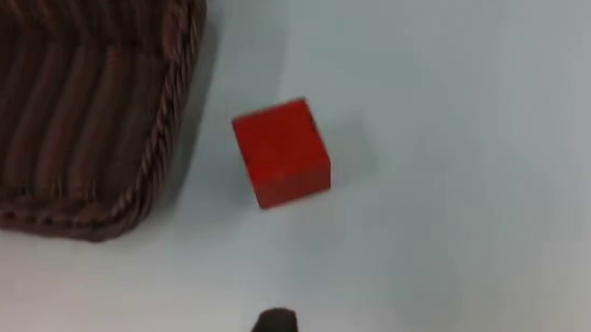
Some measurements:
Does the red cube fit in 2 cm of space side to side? no
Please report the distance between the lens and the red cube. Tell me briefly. It's roughly 39.5 cm from the lens.
